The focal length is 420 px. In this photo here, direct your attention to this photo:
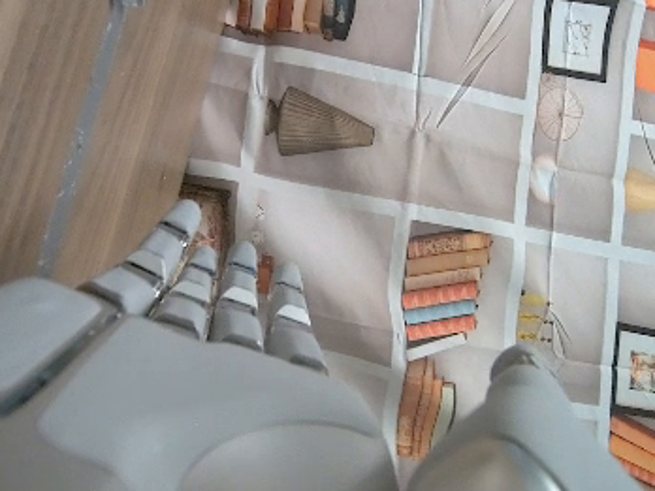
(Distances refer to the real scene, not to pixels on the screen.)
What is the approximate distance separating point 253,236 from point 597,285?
450 mm

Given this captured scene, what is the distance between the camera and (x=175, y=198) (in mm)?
459

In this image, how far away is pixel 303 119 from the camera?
0.508 metres

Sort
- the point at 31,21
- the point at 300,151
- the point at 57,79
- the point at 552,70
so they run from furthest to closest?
the point at 552,70 > the point at 300,151 > the point at 57,79 > the point at 31,21

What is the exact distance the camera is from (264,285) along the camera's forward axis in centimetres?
48.7

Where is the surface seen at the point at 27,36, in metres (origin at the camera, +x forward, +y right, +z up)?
(0.155, -0.119, 0.076)

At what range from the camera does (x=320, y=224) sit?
1.669ft

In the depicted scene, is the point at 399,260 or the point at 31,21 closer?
the point at 31,21

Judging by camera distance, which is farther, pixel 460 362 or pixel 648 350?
pixel 648 350

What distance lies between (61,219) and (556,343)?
0.569 meters

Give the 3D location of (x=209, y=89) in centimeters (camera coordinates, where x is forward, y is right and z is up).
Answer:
(49.2, -14.3, 17.4)

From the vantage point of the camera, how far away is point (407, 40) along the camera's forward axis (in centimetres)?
52.8

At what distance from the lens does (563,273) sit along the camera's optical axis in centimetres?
56.3

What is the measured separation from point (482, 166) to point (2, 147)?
508mm

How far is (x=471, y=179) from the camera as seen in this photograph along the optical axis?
0.540 m

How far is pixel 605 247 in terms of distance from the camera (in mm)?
577

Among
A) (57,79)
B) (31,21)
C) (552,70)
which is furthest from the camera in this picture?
(552,70)

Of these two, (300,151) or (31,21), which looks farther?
(300,151)

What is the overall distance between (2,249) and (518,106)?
1.863ft

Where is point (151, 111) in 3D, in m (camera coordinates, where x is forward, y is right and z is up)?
(0.322, -0.141, 0.099)

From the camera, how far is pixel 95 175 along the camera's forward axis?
0.808ft

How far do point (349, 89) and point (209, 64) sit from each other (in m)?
0.168

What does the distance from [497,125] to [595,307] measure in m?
0.254
